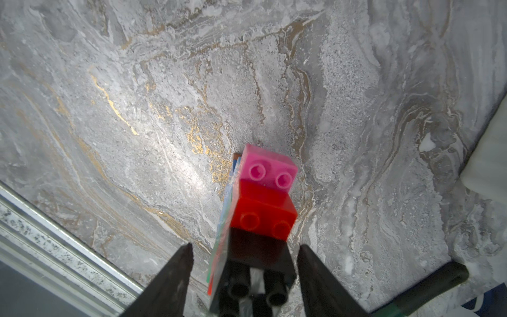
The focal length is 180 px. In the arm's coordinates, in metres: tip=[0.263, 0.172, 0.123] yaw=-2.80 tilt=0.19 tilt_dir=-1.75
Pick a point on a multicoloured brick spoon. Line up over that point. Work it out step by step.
Multicoloured brick spoon: at (264, 208)
Spot straight below the gripper: (247, 256)
Gap right in the picture: about 0.011 m
Gap up in the picture: about 0.019 m
Picture right, in the arm's axes = (cos(yaw), sin(yaw)) = (cos(-2.80), sin(-2.80)) = (-0.942, -0.335)
Picture up, in the arm's axes = (-sin(yaw), cos(yaw)) = (0.335, -0.942)
Move = gap right * picture right + gap up * picture up = 0.011 * (-0.942, -0.335) + 0.019 * (0.335, -0.942) = (-0.004, -0.022) m
Goal = tip + move = (0.263, 0.172) + (-0.004, -0.022) = (0.259, 0.150) m
Length of the move = sqrt((-0.004)^2 + (-0.022)^2) = 0.022 m
Already lined up (within 0.02 m)? 0.022 >= 0.02, so no
